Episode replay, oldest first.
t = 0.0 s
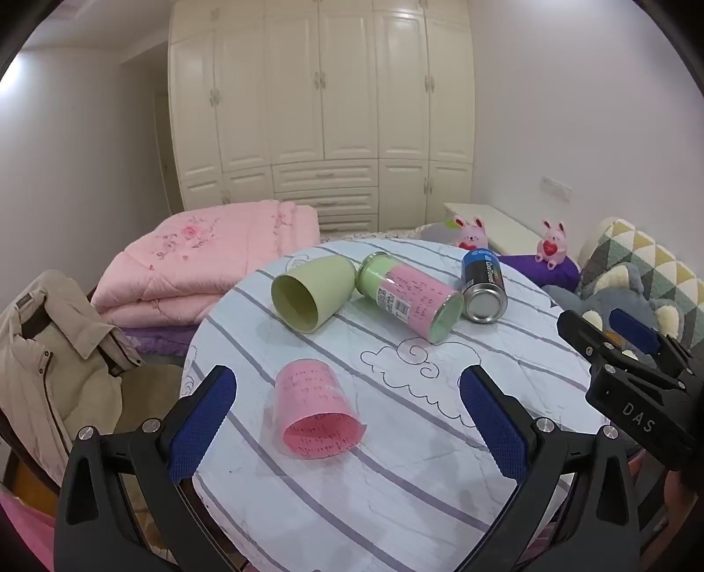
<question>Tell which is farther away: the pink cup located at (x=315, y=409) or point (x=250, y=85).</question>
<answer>point (x=250, y=85)</answer>
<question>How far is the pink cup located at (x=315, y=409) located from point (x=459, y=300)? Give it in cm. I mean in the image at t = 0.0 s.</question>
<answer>20.6 centimetres</answer>
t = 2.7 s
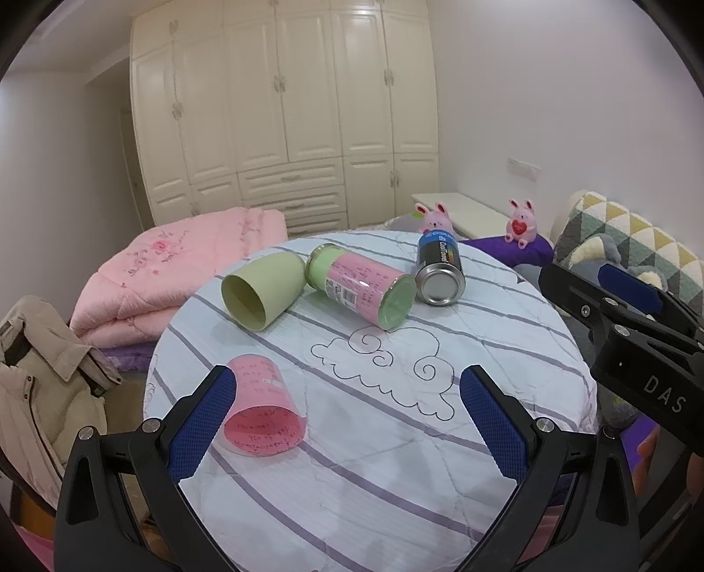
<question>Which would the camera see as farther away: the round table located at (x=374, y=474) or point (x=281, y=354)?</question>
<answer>point (x=281, y=354)</answer>
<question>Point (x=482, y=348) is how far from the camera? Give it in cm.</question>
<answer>26.2 centimetres</answer>
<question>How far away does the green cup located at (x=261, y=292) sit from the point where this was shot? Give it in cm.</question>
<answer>28.8 centimetres</answer>
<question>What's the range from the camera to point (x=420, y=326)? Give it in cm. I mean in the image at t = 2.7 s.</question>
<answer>30.4 centimetres</answer>
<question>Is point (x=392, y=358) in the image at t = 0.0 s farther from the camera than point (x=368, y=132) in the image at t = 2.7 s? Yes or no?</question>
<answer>no</answer>
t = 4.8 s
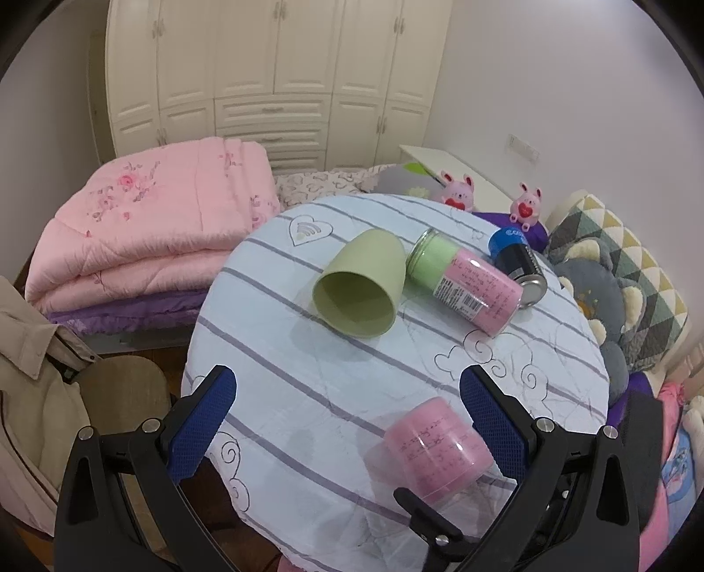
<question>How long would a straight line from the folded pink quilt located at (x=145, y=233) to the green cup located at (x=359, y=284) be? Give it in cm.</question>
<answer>62.5 centimetres</answer>
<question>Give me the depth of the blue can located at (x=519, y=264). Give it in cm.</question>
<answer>29.7 centimetres</answer>
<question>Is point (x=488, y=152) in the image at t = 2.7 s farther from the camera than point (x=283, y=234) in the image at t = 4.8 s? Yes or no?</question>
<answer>yes</answer>
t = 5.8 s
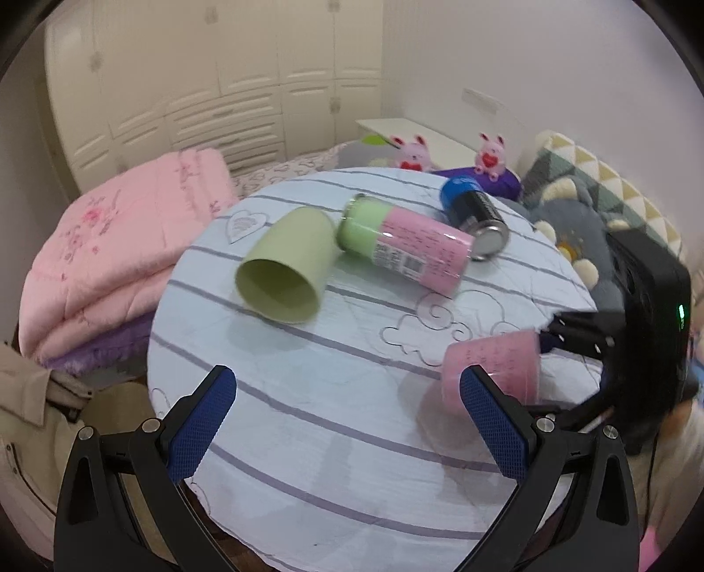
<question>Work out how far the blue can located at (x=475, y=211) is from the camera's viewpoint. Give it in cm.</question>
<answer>27.6 centimetres</answer>
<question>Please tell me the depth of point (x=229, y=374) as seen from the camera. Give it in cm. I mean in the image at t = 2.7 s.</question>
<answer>10.3 centimetres</answer>
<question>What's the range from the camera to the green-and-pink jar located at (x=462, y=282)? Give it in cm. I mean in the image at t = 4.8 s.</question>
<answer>26.3 centimetres</answer>
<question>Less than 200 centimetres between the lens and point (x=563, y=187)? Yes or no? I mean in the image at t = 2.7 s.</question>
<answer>yes</answer>
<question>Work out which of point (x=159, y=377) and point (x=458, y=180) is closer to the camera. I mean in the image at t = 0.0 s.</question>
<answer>point (x=159, y=377)</answer>
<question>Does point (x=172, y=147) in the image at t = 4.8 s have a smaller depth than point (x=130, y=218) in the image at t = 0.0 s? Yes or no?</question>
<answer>yes</answer>
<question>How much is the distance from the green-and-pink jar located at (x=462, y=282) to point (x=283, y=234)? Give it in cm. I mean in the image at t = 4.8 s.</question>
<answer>23.6 centimetres</answer>
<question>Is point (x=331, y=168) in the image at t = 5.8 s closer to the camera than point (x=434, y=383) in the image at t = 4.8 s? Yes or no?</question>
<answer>no</answer>
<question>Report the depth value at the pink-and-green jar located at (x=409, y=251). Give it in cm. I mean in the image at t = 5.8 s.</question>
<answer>24.2 centimetres</answer>
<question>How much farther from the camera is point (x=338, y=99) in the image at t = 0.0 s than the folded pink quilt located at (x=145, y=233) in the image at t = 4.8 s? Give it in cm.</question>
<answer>101.1 centimetres</answer>
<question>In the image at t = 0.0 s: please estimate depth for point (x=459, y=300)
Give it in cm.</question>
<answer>29.4 centimetres</answer>
